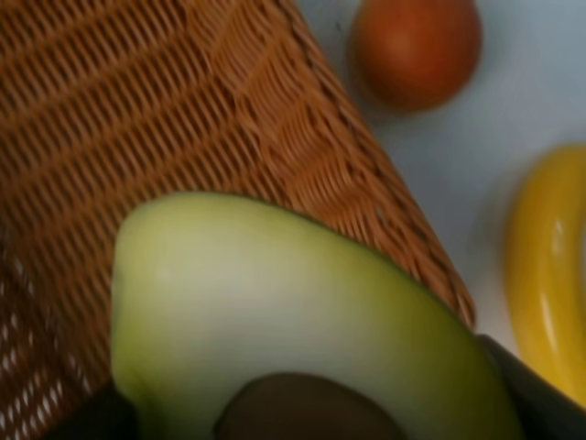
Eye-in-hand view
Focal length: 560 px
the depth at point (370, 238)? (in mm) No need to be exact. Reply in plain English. I'd say 229 mm.
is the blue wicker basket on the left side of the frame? The wicker basket is on the left, but it's orange-brown, not blue.
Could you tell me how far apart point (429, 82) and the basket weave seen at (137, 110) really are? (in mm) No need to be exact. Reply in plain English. ~136 mm
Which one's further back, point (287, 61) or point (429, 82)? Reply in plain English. Probably point (429, 82).
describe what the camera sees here A halved avocado with a brown pit is up close in front of an orange-brown wicker basket, with a round orange-red object and a curved yellow one on a pale grey surface to the right.
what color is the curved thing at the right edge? It's yellow.
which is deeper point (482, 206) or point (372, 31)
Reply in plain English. point (482, 206)
